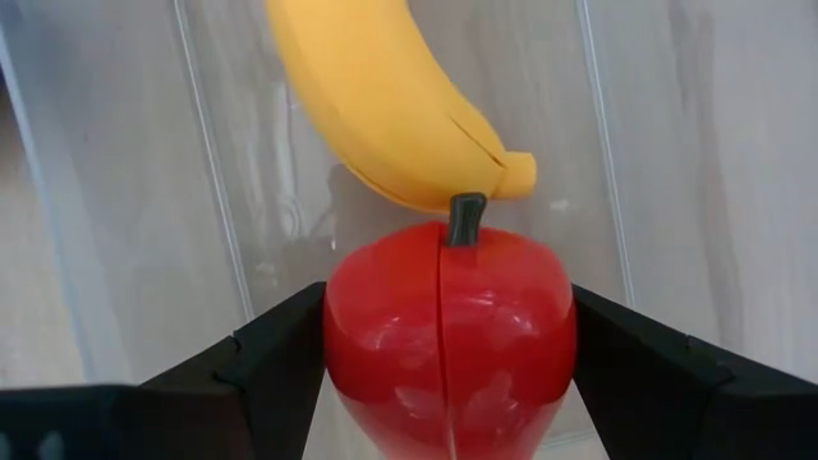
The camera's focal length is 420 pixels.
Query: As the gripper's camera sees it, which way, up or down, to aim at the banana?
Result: up
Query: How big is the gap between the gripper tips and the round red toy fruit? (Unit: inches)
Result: 1.5 inches
